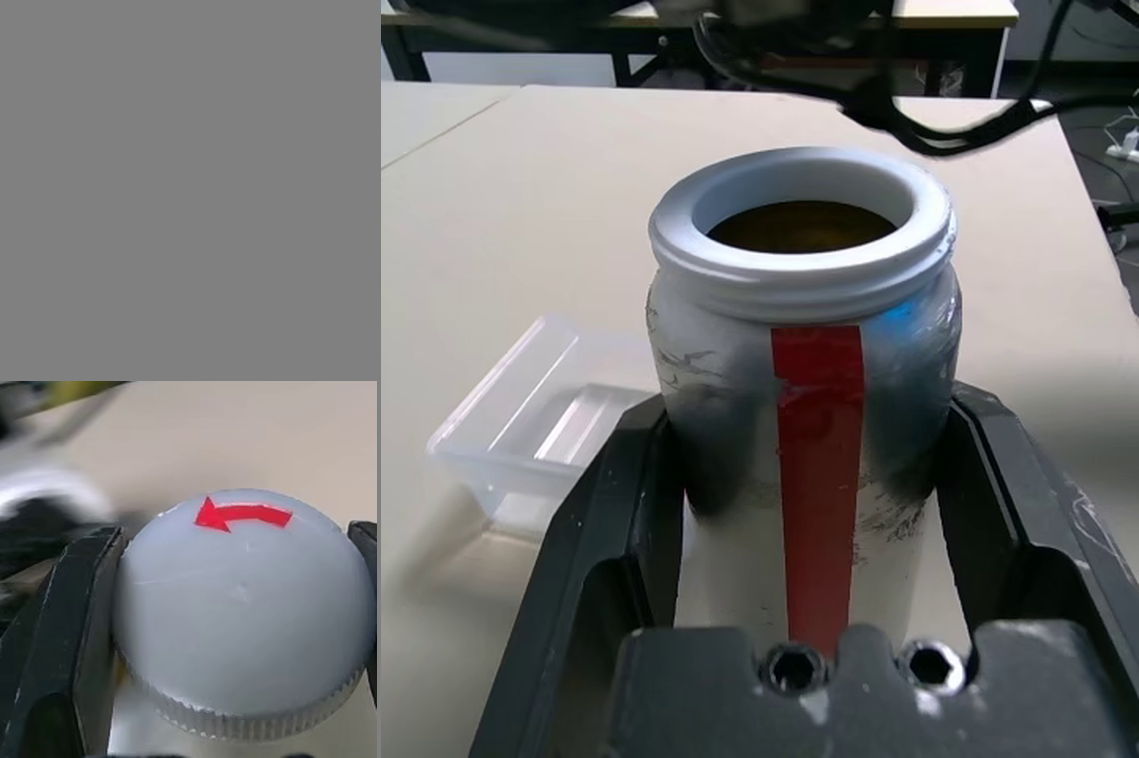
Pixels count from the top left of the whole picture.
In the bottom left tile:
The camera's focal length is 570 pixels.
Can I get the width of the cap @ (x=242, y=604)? about 1.9 in
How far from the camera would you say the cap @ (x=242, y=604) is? about 4.0 in
